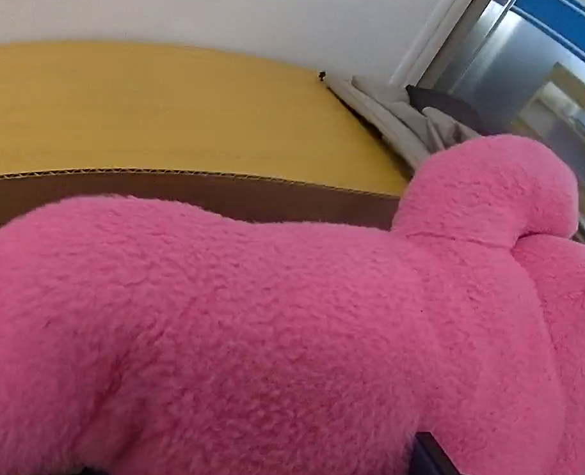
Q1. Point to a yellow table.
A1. 73,102

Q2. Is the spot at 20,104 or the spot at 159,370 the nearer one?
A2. the spot at 159,370

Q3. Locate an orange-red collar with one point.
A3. not in this picture

